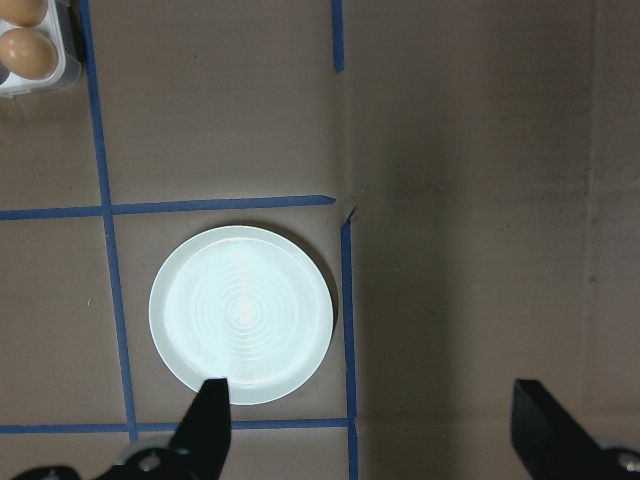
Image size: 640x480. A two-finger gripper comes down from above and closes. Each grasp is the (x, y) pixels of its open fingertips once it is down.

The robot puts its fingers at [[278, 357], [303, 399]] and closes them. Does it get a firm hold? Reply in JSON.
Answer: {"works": true}

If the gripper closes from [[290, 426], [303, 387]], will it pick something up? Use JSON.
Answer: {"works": false, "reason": "misses"}

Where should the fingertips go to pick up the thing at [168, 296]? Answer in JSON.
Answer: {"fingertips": [[296, 326], [344, 326]]}

